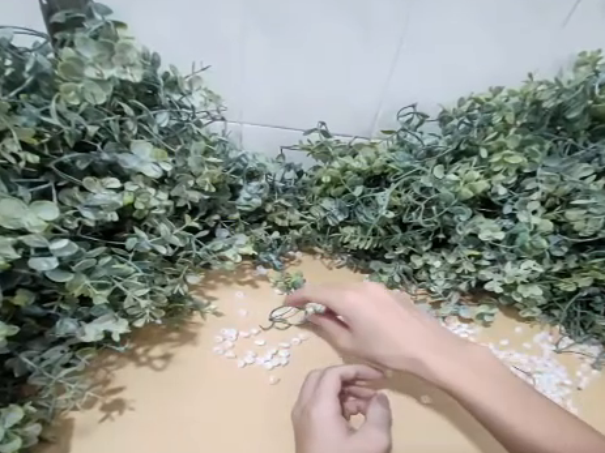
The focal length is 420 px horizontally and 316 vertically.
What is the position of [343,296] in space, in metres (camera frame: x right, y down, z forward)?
(0.029, 0.066, 0.290)

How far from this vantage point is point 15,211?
0.830ft

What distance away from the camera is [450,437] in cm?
30.1

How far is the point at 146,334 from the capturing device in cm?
37.7

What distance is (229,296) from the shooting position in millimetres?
434

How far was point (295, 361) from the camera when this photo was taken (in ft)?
1.188

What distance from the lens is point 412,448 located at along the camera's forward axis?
11.41 inches

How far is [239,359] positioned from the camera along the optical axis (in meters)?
0.357

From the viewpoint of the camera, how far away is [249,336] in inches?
15.12

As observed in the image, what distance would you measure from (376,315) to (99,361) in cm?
24.7

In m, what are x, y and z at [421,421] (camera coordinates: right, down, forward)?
(0.101, 0.217, 0.314)

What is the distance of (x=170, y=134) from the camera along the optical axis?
0.407 meters

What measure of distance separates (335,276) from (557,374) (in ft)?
0.890

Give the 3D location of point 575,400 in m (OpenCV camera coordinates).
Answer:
(0.262, 0.217, 0.355)
